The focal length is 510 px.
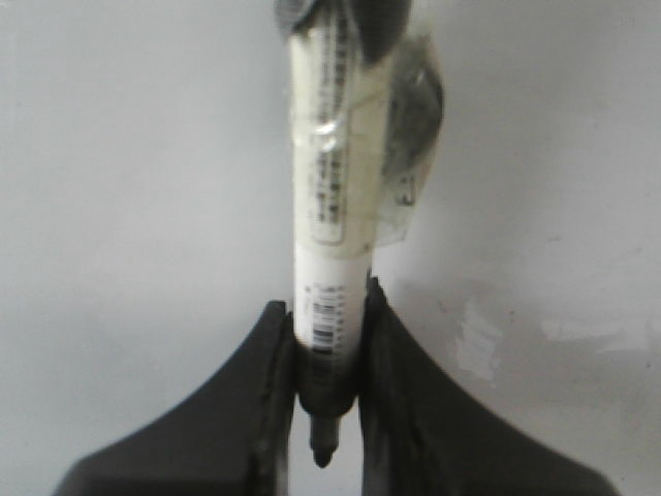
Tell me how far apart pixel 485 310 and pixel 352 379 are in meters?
0.041

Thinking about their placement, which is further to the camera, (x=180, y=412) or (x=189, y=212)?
(x=189, y=212)

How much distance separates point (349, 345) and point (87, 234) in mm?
73

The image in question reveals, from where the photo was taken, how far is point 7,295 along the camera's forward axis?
13.6cm

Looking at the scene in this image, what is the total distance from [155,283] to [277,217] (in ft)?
0.124

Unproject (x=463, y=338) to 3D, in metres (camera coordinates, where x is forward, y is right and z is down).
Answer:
(0.127, 0.033, 0.028)

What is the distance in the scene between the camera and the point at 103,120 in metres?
0.114

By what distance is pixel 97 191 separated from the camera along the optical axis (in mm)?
121

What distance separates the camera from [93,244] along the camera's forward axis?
12.7 cm

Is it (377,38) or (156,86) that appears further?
(156,86)

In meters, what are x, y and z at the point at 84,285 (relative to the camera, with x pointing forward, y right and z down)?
(0.132, -0.064, 0.016)

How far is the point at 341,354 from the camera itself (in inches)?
3.86

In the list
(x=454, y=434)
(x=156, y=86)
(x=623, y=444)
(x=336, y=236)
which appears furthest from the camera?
(x=623, y=444)

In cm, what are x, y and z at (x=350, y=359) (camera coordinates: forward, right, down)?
(9.9, 0.4, 2.6)

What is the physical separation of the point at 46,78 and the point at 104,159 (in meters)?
0.021

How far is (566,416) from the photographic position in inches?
5.19

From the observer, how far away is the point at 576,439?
0.134 meters

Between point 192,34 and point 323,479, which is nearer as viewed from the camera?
point 192,34

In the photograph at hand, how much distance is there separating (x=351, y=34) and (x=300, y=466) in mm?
129

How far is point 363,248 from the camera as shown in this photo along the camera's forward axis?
0.090 m

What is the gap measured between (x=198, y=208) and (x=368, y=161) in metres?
0.055

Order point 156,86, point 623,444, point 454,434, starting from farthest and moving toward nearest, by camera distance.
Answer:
1. point 623,444
2. point 156,86
3. point 454,434

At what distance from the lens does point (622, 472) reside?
0.136m
